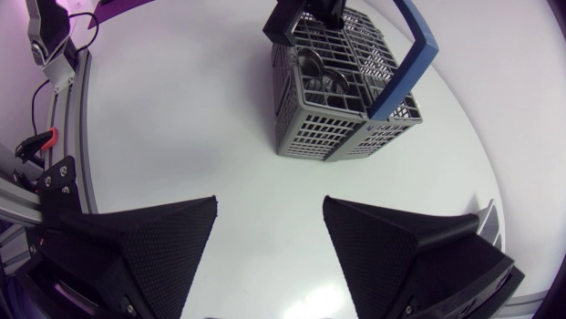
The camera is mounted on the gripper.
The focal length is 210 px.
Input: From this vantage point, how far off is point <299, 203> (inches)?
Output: 10.0 inches from the camera.
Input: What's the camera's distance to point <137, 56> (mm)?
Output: I'd estimate 282 millimetres.
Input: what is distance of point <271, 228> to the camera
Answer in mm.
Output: Estimated at 237 millimetres.
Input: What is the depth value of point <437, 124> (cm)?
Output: 38.4 centimetres.
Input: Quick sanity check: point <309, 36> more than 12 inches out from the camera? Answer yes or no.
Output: No.
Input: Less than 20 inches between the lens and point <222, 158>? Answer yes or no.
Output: Yes.
